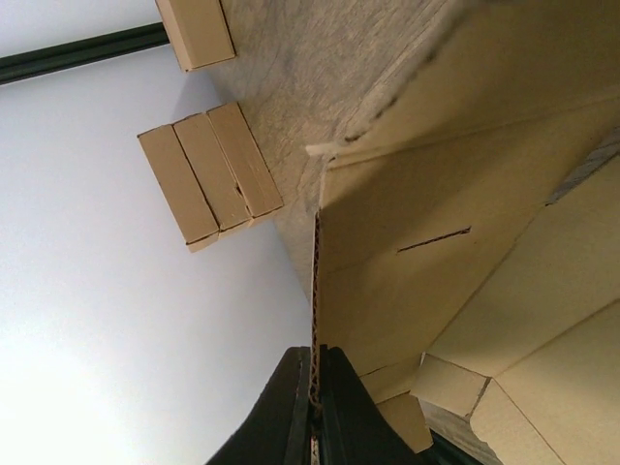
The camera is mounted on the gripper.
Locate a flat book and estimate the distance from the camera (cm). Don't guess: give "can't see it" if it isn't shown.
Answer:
can't see it
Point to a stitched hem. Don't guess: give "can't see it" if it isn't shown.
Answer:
can't see it
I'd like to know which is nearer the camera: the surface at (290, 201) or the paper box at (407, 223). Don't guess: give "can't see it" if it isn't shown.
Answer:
The paper box at (407, 223) sits closer.
